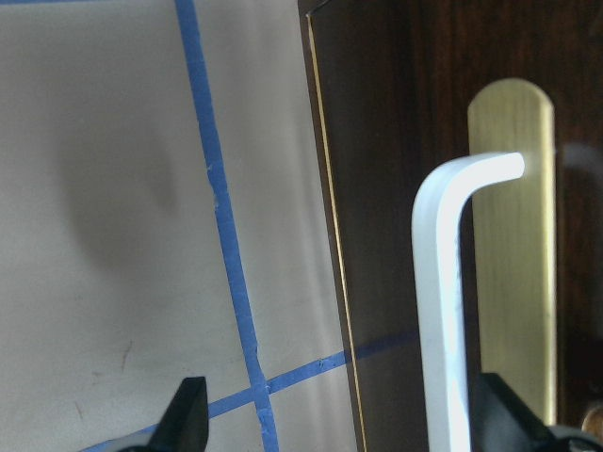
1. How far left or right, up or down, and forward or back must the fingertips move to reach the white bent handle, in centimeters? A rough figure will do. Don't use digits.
Right by three centimetres, then up by seven centimetres, then back by three centimetres.
